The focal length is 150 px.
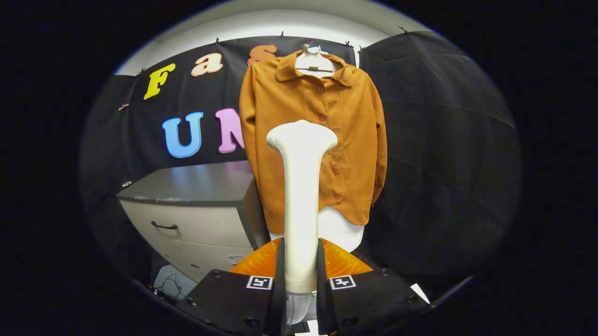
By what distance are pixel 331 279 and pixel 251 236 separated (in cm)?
29.0

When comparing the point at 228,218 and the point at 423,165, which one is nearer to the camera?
the point at 228,218

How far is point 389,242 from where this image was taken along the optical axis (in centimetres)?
81.2

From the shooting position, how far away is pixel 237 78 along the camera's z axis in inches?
28.80

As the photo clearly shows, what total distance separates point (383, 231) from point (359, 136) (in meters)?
0.834

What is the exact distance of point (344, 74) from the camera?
0.355m

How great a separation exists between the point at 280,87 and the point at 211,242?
0.514 m

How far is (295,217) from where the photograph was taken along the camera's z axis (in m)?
0.127

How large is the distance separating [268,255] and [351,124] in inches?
16.97

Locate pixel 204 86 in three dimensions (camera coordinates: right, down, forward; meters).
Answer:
(-0.626, -0.649, 0.665)

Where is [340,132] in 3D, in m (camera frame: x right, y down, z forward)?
(0.110, -0.136, 0.415)

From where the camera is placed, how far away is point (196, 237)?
0.304 metres

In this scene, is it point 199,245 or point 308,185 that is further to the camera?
point 199,245

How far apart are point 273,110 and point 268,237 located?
456 millimetres

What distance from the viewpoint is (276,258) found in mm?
99

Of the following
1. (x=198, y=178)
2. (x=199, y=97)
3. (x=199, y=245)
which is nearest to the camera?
(x=199, y=245)

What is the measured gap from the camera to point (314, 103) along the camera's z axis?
0.379 metres

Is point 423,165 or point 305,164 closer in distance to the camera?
point 305,164

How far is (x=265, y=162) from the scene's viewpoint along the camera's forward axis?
39.6cm

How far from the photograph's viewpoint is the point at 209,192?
0.981ft

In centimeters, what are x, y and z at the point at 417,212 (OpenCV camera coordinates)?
(61.9, 23.4, 62.5)

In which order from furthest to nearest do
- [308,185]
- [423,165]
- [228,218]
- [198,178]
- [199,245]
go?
[423,165], [198,178], [199,245], [228,218], [308,185]

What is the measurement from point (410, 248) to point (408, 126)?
810mm
